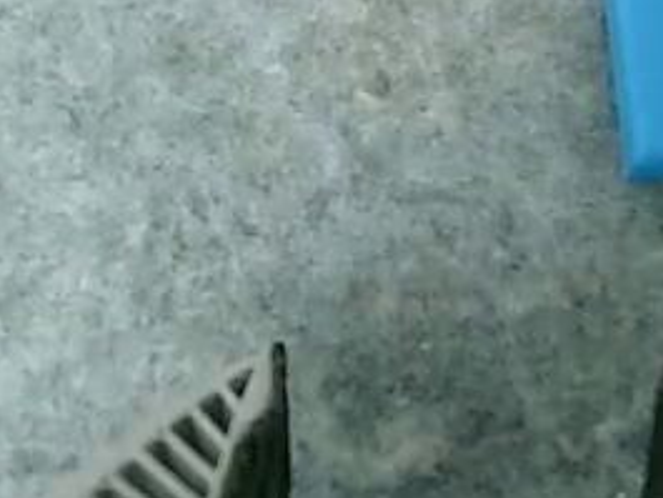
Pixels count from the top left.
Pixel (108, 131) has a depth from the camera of 16.0 cm.
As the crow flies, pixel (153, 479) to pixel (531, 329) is 6.0 cm.
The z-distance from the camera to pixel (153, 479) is 10.8 cm.
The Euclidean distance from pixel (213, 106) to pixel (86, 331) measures 3.5 cm.
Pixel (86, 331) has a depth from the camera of 15.4 cm.
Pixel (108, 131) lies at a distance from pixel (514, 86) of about 5.7 cm.
